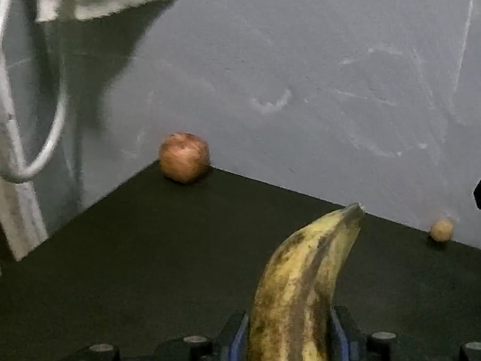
To grasp the small tan round fruit at (x=183, y=152), what opening width is needed?
A) 0.064 metres
B) 0.033 metres
A)
what depth is the small tan round fruit at (x=183, y=152) at
A) 0.334 metres
B) 0.218 metres
C) 0.782 metres
D) 0.511 metres
D)
